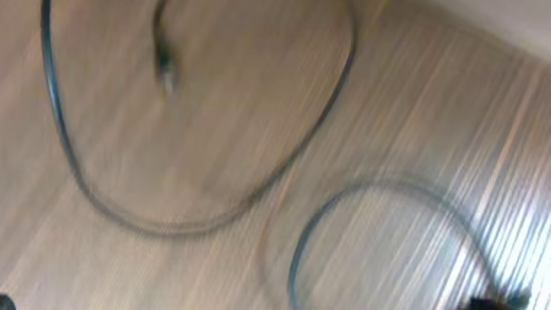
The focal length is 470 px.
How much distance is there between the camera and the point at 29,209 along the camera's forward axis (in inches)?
11.72

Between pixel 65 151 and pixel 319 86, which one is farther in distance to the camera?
pixel 319 86

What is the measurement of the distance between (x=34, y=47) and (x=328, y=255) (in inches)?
9.71

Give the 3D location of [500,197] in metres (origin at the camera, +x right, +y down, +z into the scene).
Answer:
(0.156, 0.030, 0.337)

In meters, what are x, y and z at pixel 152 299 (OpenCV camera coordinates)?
(-0.079, 0.093, 0.299)

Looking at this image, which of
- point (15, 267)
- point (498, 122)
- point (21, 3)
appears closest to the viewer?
point (15, 267)

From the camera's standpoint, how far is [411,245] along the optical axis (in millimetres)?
324

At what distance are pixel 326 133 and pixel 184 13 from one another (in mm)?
132

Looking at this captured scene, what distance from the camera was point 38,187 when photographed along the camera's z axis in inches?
11.82

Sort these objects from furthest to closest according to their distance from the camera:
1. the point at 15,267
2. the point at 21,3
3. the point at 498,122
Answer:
the point at 498,122
the point at 21,3
the point at 15,267

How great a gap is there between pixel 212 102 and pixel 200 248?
0.099 meters

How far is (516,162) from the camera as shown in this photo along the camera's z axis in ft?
1.123

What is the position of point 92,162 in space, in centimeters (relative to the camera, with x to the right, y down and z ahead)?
(-12.3, 0.5, 30.7)

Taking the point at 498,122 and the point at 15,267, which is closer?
the point at 15,267

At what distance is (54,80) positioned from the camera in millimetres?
312

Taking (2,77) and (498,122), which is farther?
(498,122)

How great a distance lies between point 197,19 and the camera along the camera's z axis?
1.084 feet

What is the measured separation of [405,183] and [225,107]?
5.29 inches

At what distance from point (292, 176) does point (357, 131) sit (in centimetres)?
5.6

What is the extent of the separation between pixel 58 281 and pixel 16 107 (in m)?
0.119

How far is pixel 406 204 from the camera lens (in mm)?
328

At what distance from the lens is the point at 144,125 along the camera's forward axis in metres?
0.315

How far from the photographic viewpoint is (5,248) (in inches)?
11.51
